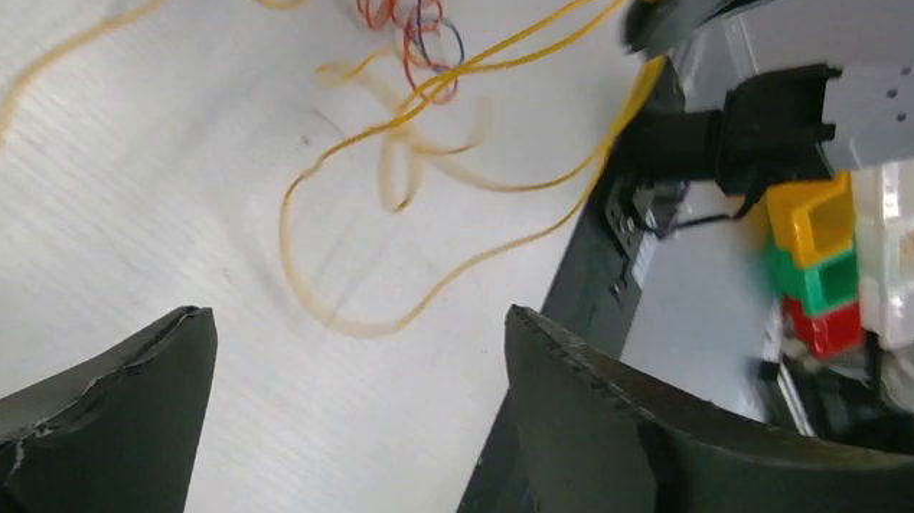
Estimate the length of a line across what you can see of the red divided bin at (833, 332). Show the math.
Real span ~ 11.0 cm
Opposite edges: (793, 327), (863, 331)
Span in pixels = sqrt((863 - 793)**2 + (331 - 327)**2) = 70 px
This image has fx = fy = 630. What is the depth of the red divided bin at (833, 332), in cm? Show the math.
Distance from the camera = focal length * real span / span in pixels = 630 * 11.0 / 70 = 99.0 cm
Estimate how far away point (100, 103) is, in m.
0.241
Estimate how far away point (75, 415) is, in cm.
8.2
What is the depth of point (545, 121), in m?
0.456
